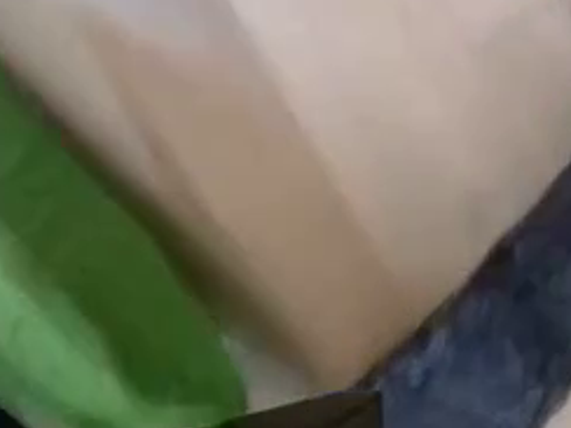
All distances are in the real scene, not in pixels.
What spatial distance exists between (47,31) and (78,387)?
4.06 inches

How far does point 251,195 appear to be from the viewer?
0.204 m

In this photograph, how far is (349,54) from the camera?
0.161 m

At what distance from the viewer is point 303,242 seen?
0.648 feet

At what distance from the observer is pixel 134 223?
21.2 cm

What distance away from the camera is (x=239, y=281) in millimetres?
224

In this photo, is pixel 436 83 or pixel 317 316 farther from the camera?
pixel 317 316

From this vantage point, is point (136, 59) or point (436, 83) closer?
point (436, 83)

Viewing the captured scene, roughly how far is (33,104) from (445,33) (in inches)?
5.49

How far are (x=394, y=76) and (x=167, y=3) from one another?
67 mm

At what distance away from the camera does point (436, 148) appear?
0.508 ft

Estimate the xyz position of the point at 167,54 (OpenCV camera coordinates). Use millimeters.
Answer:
(-28, -39, 204)

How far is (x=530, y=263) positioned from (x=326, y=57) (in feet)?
0.203

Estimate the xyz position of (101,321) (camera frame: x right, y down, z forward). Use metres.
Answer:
(-0.043, 0.026, 0.194)

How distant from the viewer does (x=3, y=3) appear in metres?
0.249

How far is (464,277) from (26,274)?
105mm

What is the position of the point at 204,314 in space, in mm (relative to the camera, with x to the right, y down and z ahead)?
(-20, 26, 203)

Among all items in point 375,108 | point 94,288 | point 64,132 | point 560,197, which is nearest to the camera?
point 560,197

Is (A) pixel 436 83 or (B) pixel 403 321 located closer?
(A) pixel 436 83

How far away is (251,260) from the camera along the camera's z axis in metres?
0.216

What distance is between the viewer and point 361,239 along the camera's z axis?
0.182 metres

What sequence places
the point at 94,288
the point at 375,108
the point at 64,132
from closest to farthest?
the point at 375,108
the point at 94,288
the point at 64,132

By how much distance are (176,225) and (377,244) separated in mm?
71
